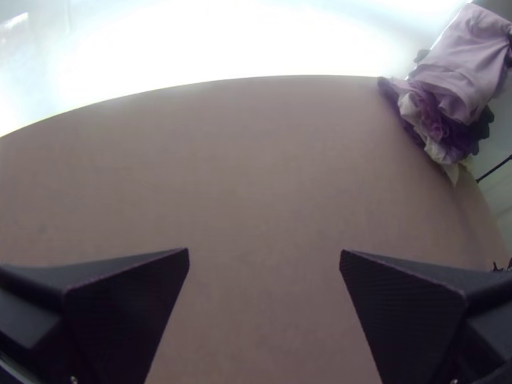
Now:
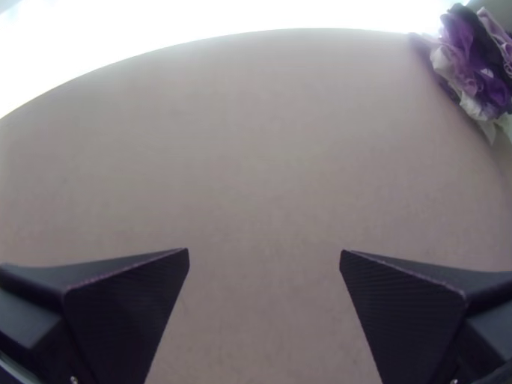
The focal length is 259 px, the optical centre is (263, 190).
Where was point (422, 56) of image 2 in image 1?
[390, 100]
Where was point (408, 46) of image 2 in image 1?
[376, 90]
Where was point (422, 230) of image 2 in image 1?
hidden
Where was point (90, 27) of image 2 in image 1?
[68, 59]
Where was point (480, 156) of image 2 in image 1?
[442, 198]
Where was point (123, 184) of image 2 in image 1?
[100, 235]
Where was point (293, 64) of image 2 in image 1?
[264, 115]
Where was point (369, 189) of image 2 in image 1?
[331, 241]
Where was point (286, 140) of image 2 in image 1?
[254, 195]
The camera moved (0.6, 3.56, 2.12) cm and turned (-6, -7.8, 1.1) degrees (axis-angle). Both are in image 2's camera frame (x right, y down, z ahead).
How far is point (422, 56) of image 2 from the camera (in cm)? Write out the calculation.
In image 1: (390, 100)
Lens distortion: too large to triangulate
Estimated depth ≈ 51.6 cm
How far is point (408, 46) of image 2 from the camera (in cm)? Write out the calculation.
In image 1: (376, 90)
Lens distortion: too large to triangulate
Estimated depth ≈ 52.2 cm
